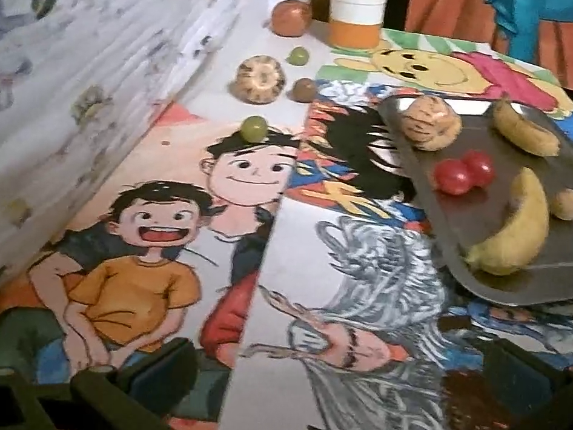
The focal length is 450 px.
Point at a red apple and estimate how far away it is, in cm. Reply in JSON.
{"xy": [291, 17], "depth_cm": 63.2}
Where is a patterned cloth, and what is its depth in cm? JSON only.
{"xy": [33, 26], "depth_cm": 17.0}
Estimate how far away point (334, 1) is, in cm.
59.5
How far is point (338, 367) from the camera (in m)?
0.226
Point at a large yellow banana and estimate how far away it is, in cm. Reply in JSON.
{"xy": [515, 226], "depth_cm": 29.2}
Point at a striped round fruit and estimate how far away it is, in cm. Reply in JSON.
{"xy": [430, 123], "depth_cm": 38.8}
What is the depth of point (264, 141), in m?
0.402
